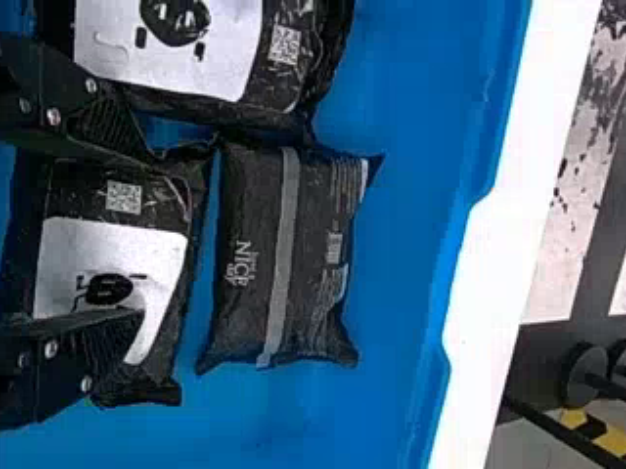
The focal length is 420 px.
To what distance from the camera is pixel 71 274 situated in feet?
0.497

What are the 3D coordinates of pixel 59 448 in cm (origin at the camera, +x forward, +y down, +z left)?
(20.1, 10.7, 12.7)

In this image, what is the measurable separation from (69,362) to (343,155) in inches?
5.83

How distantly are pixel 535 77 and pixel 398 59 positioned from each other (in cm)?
15.1

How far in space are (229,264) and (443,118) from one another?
12.3cm

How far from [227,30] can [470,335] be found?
291 millimetres

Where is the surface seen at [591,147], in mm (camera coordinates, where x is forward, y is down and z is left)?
(1732, -342, -1087)

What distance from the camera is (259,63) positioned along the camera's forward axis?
0.171 m

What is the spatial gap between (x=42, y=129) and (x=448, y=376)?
20.8 cm

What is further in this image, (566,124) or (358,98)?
(566,124)

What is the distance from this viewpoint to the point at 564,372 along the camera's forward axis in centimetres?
200.9

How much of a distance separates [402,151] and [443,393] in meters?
0.127

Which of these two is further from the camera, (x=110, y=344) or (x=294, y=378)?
(x=294, y=378)

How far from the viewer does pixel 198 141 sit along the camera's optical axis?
7.42 inches

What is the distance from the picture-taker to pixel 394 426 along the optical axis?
0.229m

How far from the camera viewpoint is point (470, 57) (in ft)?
0.646

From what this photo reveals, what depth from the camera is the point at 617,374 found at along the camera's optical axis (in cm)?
222.3

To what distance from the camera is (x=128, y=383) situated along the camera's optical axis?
0.177 metres

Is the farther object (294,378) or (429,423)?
(294,378)

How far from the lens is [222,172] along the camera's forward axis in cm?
19.4

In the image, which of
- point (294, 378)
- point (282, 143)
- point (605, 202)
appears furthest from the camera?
point (605, 202)

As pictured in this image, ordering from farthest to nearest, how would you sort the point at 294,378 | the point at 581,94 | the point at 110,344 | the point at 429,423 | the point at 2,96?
the point at 581,94, the point at 294,378, the point at 429,423, the point at 110,344, the point at 2,96

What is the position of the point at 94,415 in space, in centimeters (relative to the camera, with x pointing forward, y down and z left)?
(20.7, 9.3, 11.1)
